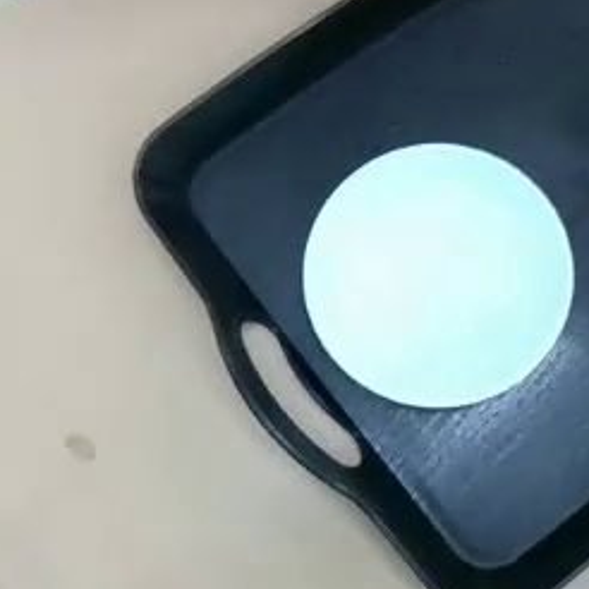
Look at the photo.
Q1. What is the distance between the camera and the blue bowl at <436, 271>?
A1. Its depth is about 36.4 centimeters.

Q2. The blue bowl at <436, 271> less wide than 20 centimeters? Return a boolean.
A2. True

